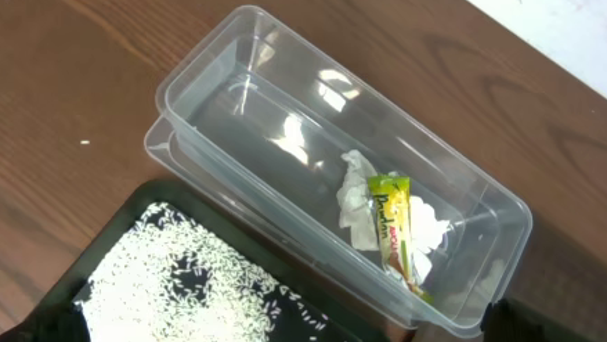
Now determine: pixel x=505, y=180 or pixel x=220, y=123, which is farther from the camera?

pixel x=505, y=180

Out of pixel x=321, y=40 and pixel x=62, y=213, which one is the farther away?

pixel x=321, y=40

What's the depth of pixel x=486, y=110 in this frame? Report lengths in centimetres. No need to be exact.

56 cm

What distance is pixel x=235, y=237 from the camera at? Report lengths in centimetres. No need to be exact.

43 cm

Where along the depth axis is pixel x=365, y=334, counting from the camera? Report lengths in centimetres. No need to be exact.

43 cm

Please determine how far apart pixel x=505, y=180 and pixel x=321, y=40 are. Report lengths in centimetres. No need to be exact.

27 cm

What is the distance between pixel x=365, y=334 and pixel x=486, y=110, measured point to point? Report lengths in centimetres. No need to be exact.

31 cm

